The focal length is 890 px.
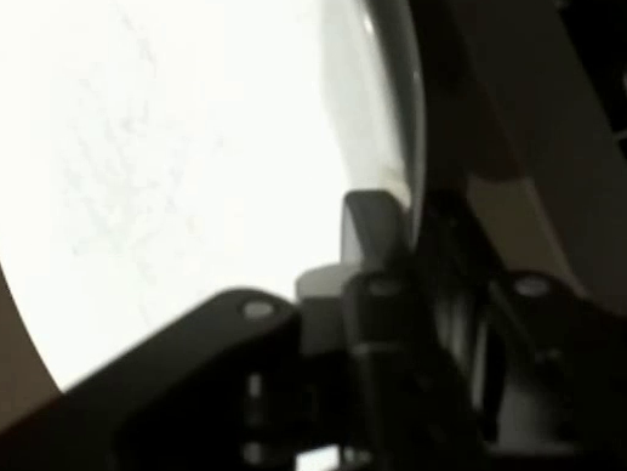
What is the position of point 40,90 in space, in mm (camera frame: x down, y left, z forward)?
(-47, 89, 284)

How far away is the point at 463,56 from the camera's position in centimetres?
19.8

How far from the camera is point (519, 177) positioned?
197mm

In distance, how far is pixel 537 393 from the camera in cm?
11.3

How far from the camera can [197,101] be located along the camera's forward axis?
0.746 ft

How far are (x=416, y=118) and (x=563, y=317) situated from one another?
71 millimetres

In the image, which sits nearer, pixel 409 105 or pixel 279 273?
pixel 409 105

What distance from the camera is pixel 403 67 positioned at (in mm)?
184

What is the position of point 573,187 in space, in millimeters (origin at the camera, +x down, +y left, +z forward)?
(-11, -59, 206)

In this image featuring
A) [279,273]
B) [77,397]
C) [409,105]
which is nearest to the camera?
[77,397]

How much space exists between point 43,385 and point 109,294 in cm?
15.4

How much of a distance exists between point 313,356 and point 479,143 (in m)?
0.094

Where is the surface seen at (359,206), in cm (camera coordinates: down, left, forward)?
(-0.5, -0.8, 16.1)

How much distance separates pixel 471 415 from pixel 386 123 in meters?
0.097

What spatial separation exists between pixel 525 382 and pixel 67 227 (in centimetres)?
20.4

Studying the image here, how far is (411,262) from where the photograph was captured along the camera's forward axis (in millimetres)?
149

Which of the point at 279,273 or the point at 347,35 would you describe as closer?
the point at 347,35

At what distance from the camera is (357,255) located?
152 mm

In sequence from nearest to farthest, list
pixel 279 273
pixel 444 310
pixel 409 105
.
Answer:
pixel 444 310 < pixel 409 105 < pixel 279 273

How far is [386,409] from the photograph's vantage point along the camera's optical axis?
0.315ft

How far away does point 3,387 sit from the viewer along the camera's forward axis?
0.448 m

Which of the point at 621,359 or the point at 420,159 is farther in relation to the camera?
the point at 420,159

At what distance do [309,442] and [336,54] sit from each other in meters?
0.092
